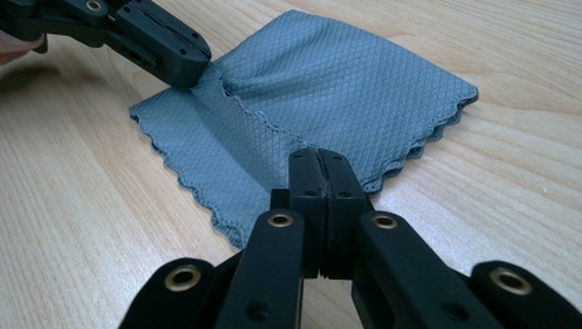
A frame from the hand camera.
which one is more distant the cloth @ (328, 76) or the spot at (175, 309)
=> The cloth @ (328, 76).
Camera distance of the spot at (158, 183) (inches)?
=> Around 5.4 in.
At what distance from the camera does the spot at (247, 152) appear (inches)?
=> Around 4.8 in.
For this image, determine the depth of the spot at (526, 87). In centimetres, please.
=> Around 14.2 cm.
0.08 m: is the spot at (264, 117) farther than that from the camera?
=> Yes.
